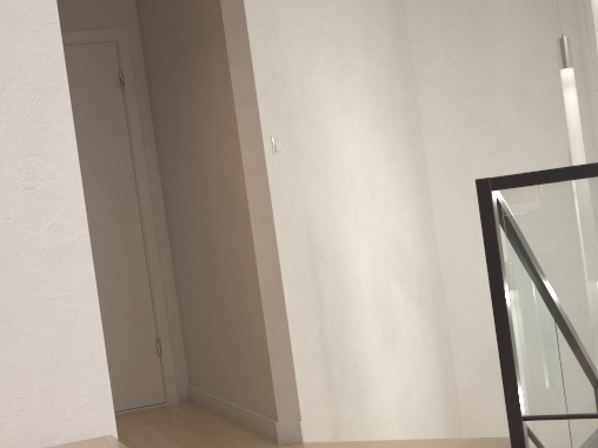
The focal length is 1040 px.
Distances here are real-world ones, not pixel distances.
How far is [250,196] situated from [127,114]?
1.64 meters

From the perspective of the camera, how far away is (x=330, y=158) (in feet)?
16.6

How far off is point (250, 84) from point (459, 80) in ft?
8.16

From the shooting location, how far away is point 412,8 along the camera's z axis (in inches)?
255

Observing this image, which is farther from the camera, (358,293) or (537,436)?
(358,293)

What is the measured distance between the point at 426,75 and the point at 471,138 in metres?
0.48

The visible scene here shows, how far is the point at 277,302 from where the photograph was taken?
4424 mm

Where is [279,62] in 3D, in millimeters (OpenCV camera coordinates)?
(-88, -717, 4651)

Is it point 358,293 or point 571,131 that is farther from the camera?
point 358,293

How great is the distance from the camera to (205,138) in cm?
492

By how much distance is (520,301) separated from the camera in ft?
12.6

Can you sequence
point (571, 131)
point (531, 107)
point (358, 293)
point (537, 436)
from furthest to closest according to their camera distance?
point (531, 107), point (358, 293), point (571, 131), point (537, 436)

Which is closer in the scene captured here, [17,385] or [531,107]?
[17,385]

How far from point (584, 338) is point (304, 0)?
2169 mm

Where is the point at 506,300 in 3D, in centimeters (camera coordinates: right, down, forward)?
(76, 28, 384)

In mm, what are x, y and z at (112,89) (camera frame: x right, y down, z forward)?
(-1041, -749, 5790)

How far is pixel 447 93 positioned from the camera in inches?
257

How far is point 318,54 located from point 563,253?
5.97 ft

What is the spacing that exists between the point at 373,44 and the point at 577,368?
263 cm

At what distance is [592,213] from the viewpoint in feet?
12.2

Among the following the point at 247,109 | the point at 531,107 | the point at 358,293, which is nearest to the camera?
the point at 247,109

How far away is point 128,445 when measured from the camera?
191 inches

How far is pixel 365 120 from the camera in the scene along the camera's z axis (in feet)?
18.3
